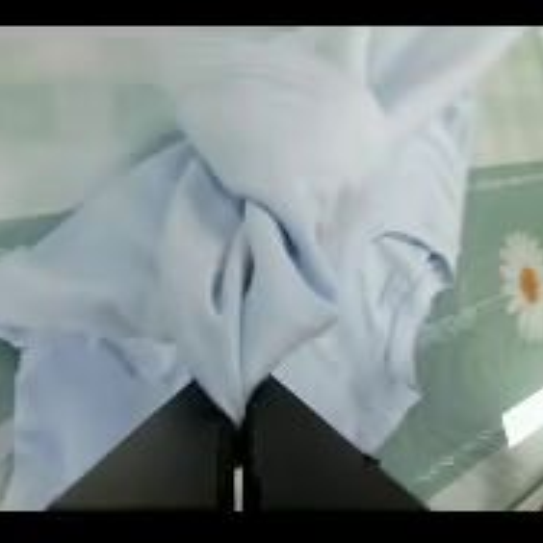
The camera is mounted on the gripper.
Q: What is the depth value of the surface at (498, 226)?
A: About 728 mm.
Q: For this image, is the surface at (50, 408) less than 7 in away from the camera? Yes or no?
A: no
